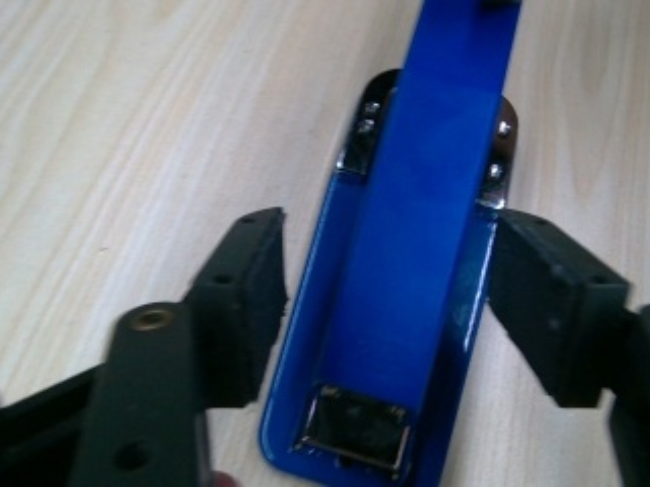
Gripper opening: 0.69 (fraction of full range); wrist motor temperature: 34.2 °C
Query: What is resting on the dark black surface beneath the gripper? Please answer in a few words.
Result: The surface is pale wood grain, not black; a blue stapler rests on it.
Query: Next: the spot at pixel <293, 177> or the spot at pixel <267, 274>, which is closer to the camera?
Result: the spot at pixel <267, 274>
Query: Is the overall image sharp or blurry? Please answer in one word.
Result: Blurry
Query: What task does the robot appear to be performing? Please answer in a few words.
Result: Positioning to grasp a stapler
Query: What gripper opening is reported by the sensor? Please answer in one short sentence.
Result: The reported gripper opening is 0.69 of its full range.
